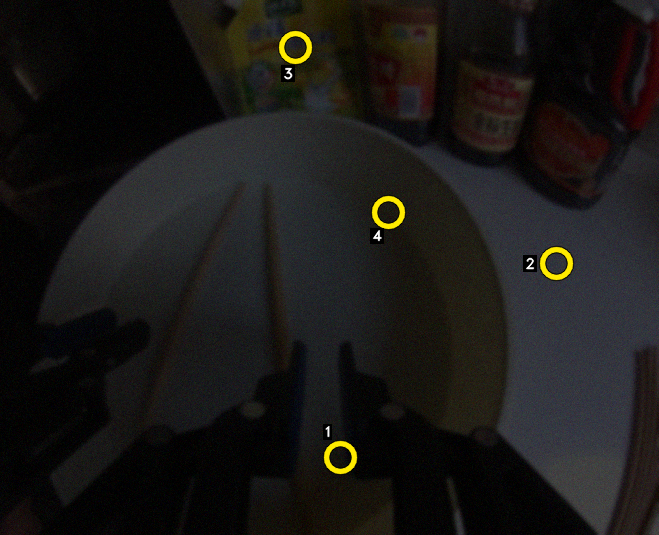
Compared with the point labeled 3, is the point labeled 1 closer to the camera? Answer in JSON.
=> {"value": true}
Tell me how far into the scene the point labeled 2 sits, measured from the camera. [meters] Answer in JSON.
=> {"value_m": 0.187}
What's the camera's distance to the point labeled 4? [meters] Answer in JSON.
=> {"value_m": 0.192}
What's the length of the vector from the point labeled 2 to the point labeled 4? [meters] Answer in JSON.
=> {"value_m": 0.142}
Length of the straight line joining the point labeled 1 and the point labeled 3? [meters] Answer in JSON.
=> {"value_m": 0.322}
